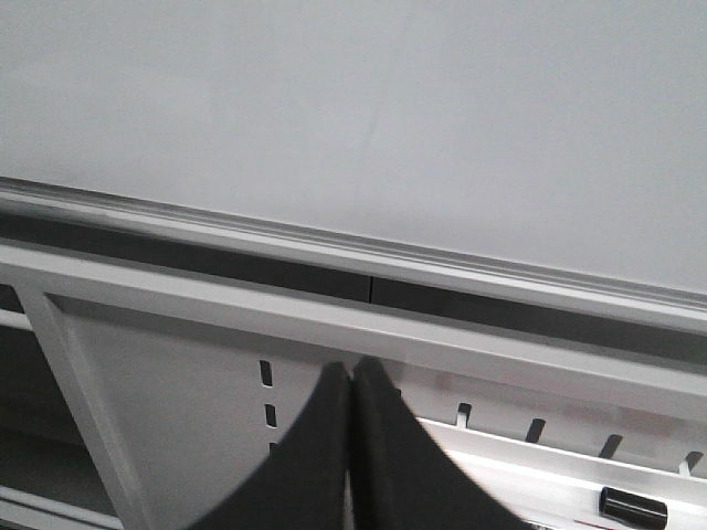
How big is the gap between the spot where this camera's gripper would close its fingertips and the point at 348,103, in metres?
0.14

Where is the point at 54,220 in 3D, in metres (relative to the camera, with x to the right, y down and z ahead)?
(-0.166, -0.018, 0.299)

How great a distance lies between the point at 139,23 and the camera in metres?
0.22

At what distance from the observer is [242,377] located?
1.182 ft

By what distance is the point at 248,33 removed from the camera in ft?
0.71

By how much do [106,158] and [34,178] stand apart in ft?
0.16

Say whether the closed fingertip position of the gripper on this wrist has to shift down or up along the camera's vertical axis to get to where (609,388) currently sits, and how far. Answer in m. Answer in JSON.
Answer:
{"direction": "down", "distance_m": 0.040}

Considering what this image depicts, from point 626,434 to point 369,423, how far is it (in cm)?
29.3

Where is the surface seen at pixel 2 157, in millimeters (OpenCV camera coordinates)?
(-181, -49, 279)

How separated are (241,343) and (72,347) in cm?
11.8

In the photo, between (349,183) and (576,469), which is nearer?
(349,183)

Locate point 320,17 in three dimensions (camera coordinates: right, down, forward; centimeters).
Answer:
(-1.4, -9.0, 20.7)

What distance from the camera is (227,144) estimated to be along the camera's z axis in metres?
0.25

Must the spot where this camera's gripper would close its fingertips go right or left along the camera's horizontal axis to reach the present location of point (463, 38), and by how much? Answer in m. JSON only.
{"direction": "right", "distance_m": 0.038}

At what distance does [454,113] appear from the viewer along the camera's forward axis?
0.22 meters

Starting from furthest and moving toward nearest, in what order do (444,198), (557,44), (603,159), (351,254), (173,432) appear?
(173,432)
(351,254)
(444,198)
(603,159)
(557,44)

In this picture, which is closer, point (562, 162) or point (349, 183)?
point (562, 162)

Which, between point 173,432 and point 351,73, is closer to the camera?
point 351,73

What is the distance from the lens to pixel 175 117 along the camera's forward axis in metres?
0.25

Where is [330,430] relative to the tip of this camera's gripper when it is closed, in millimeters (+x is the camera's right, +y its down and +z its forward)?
(-5, -4, -33)

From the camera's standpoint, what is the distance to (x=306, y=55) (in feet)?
0.71

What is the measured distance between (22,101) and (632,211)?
0.28 m

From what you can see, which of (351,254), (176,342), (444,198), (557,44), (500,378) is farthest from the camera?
(176,342)

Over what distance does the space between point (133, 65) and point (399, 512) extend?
22.8cm

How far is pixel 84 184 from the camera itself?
11.03 inches

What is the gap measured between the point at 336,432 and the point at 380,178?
0.17m

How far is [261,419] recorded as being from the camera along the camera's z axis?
386 mm
